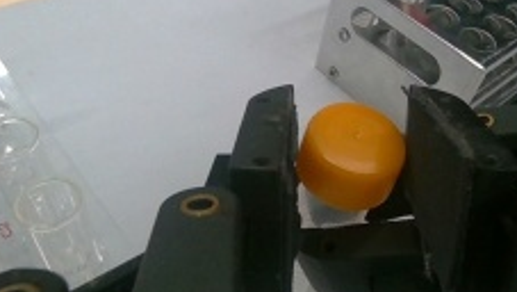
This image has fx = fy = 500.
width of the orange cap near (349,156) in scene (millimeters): 20
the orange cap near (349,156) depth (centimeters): 10
